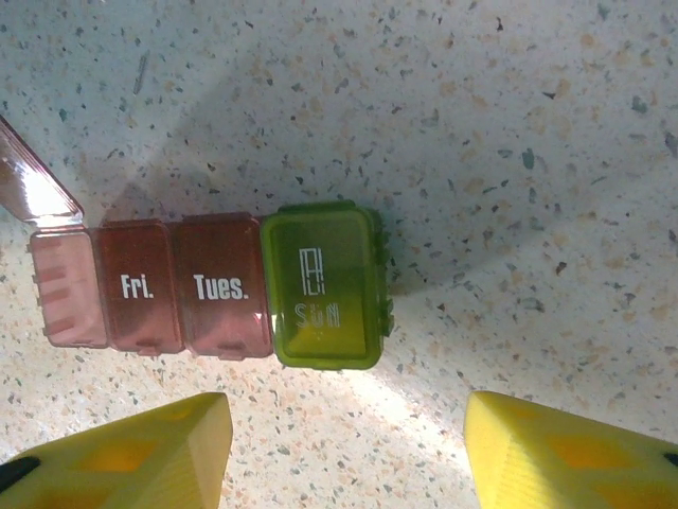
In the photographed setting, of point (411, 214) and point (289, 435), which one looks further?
point (289, 435)

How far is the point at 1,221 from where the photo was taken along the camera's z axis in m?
0.164

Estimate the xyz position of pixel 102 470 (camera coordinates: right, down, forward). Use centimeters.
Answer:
(-3.7, 3.3, 6.4)

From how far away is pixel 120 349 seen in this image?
0.128 metres

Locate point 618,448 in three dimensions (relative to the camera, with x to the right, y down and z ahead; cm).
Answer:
(4.4, 3.0, 6.5)

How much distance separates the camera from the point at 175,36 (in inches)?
5.11

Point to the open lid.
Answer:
(32, 175)

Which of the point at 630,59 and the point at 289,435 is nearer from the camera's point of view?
the point at 630,59

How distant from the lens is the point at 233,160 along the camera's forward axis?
5.14 inches

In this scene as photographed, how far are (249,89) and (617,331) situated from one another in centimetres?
12.3

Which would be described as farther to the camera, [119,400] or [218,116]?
[119,400]

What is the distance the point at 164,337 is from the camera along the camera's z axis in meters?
0.121

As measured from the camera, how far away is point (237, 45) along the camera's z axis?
0.124m

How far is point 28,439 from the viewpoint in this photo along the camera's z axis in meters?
0.180

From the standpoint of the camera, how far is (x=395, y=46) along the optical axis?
111 millimetres

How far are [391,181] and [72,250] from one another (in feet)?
0.328

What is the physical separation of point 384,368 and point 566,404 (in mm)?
51

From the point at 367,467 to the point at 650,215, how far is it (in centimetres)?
10.8
